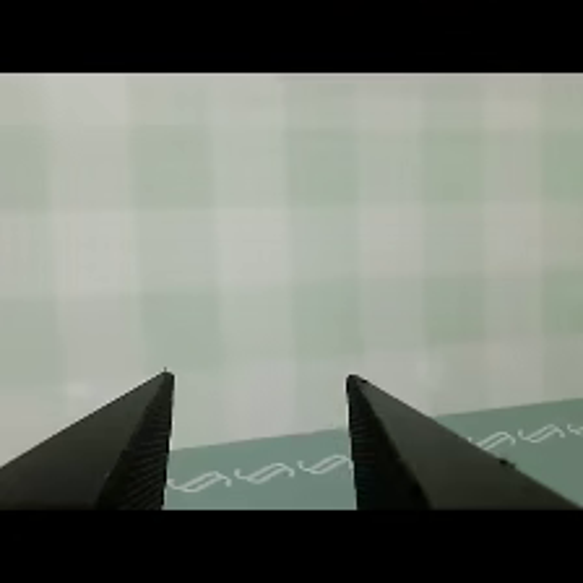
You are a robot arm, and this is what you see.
Query: Between the spot at [97, 201] and the spot at [180, 399], how far is it? (in cm) Return JSON.
Result: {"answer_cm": 10.5}
Query: What's the camera's distance to the spot at [355, 173]? (in cm) Return JSON.
Result: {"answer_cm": 33.2}
Query: In this image, which is closer: the spot at [490, 227] or the spot at [97, 201]? Return JSON.
Result: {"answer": "spot at [97, 201]"}
Query: What depth would a depth sensor at the camera report for the spot at [180, 399]? (in cm) Return JSON.
Result: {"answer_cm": 31.4}
Query: Does the spot at [105, 266] sit beyond the 10 centimetres mark from the camera? Return JSON.
Result: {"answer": true}
Query: What distance is the spot at [225, 199] from the camera at? (in cm) Return JSON.
Result: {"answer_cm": 31.4}
Query: i need the depth for the spot at [334, 378]
(in cm) Return JSON.
Result: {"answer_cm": 33.7}
Query: what is distance between the spot at [490, 227] and the spot at [225, 199]
(in cm) Return JSON.
Result: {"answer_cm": 15.5}
